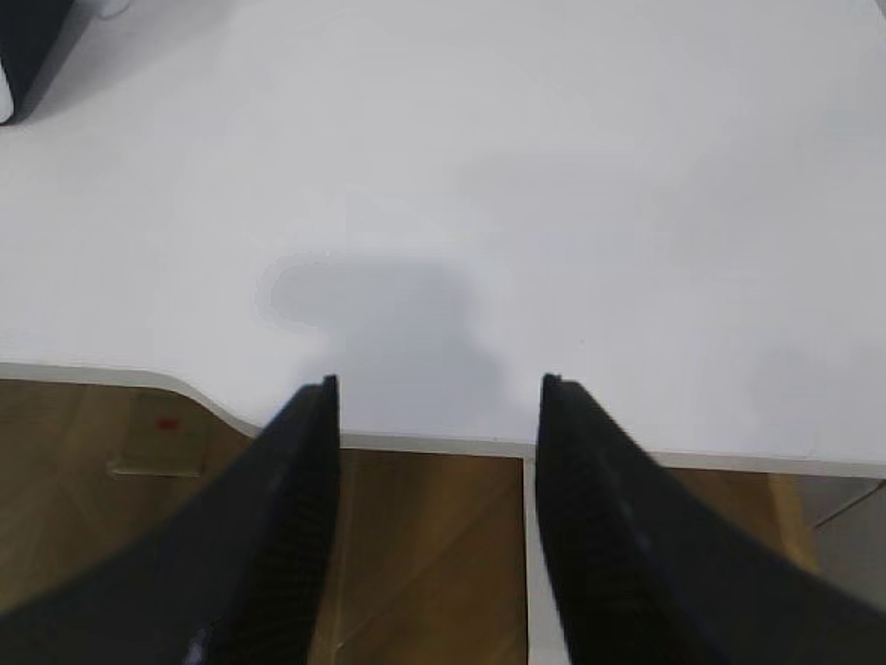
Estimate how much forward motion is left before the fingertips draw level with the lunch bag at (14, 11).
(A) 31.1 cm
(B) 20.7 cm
(A) 31.1 cm
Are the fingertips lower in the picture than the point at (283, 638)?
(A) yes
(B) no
(B) no
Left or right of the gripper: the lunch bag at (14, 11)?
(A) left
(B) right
(A) left
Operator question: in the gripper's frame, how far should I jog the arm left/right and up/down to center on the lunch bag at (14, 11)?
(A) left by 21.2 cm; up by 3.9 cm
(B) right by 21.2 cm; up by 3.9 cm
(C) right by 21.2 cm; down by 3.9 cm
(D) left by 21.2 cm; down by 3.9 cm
(A) left by 21.2 cm; up by 3.9 cm
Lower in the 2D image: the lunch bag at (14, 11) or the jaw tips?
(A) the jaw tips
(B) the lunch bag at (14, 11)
(A) the jaw tips
